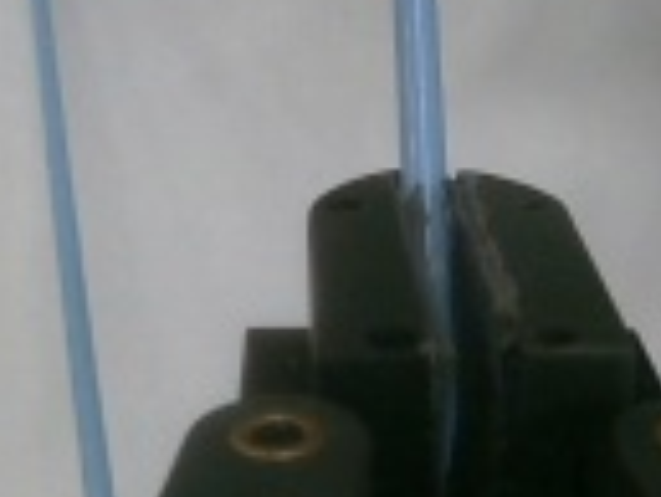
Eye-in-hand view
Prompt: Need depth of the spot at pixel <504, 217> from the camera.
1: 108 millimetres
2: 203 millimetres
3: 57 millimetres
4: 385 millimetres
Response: 1

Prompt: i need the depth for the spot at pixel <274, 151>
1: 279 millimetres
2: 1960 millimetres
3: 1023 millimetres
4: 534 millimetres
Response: 1

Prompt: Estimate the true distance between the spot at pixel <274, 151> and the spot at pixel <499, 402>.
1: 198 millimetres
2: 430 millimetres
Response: 1

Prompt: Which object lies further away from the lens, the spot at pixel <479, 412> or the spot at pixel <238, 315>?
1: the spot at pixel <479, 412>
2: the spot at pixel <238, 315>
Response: 2

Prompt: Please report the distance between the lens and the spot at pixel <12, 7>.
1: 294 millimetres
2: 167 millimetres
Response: 1

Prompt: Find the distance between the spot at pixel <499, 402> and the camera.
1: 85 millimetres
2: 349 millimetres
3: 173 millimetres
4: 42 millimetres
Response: 1

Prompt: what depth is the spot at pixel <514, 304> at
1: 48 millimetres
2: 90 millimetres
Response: 2

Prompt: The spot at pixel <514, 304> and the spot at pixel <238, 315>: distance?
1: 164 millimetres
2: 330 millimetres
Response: 1

